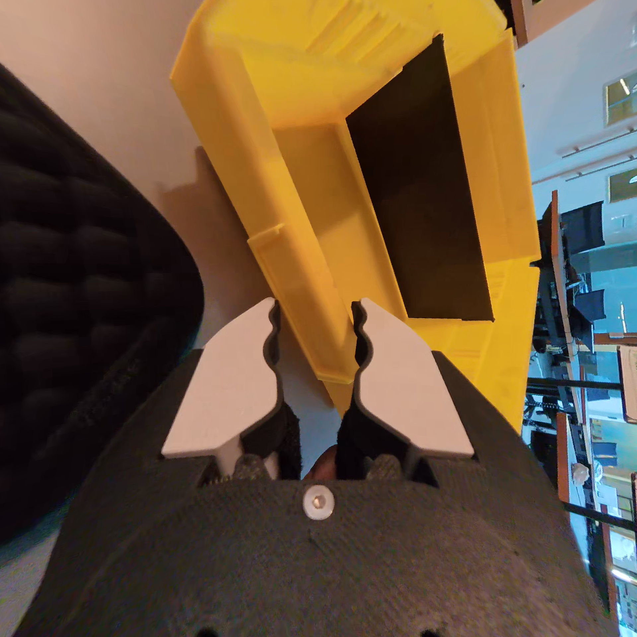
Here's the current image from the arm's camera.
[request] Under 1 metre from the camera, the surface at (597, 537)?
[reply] Nope
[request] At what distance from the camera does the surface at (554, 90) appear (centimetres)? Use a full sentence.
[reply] From the viewpoint of this photo, the surface at (554, 90) is 315.8 centimetres away.
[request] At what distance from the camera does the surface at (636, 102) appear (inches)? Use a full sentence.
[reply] From the viewpoint of this photo, the surface at (636, 102) is 117.1 inches away.
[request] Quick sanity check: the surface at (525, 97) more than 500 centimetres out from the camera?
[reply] Nope
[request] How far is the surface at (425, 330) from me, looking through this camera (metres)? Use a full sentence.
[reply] The surface at (425, 330) appears at a camera distance of 0.239 metres.
